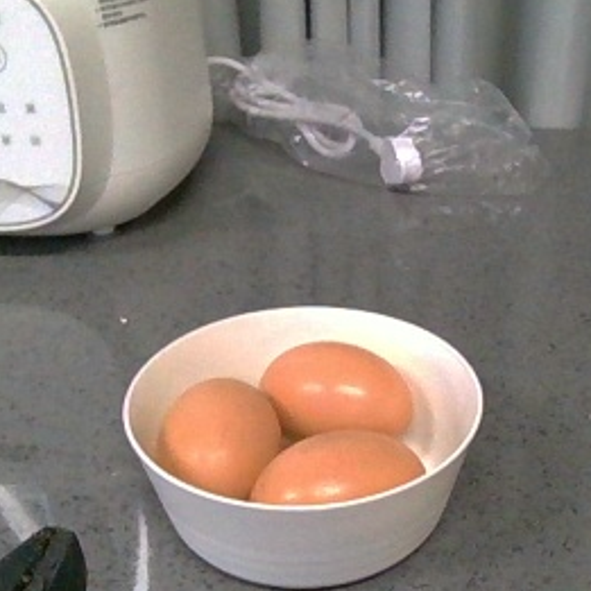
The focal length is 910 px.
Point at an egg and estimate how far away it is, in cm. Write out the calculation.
Position in the image: (336, 465)
Endpoints: (266, 467), (422, 467)
Apparent size = 422 - 266 = 156 px
Actual size ≈ 4.9 cm
Depth = focal length × actual size / apparent size = 910 × 4.9 / 156 = 28.6 cm
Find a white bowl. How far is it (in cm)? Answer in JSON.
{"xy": [345, 542], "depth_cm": 26.8}
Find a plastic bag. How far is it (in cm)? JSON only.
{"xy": [349, 123], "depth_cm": 62.9}
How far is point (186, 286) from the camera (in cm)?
47.3
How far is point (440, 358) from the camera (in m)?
0.33
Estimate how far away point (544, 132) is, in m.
0.70
